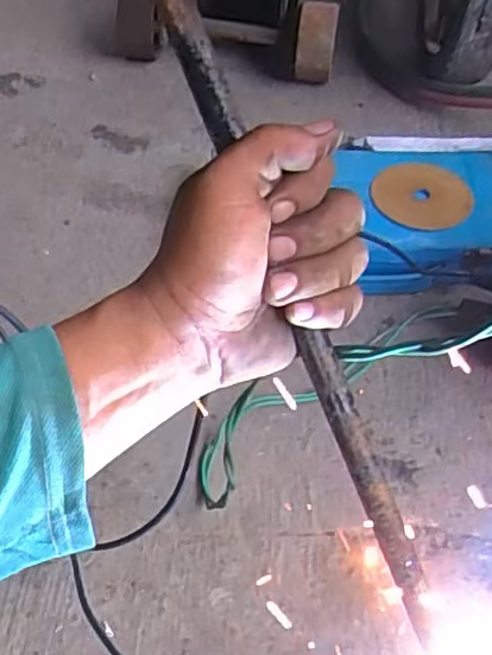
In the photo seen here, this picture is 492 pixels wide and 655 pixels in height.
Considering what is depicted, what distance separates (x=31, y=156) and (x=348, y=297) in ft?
1.937

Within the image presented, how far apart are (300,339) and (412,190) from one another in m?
0.456

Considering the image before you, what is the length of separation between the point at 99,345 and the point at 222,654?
0.943ft

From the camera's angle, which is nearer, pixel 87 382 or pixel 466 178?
pixel 87 382

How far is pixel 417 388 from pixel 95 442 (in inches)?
15.66

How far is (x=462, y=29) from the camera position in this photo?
0.829 metres

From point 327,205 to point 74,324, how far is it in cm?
12.4

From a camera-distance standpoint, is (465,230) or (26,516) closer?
(26,516)

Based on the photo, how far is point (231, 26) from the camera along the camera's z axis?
931mm

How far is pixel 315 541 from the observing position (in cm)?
53.7

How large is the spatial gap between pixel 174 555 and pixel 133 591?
0.128 feet

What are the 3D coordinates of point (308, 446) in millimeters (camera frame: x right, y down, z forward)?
(52, 100, 593)

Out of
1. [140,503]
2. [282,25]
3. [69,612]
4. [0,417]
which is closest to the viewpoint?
[0,417]

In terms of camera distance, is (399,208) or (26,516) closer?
(26,516)

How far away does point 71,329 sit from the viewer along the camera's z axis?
11.95 inches

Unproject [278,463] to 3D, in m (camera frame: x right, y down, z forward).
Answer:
(0.027, 0.113, 0.583)

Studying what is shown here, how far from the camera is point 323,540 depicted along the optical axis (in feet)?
1.765

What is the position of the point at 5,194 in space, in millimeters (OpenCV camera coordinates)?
(-255, -140, 769)

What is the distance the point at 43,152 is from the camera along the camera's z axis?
2.701 feet

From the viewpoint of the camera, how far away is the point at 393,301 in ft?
2.275

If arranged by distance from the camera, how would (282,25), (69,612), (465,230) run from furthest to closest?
(282,25) → (465,230) → (69,612)

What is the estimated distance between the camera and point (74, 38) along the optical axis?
0.978m

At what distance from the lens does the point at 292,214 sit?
0.321 m
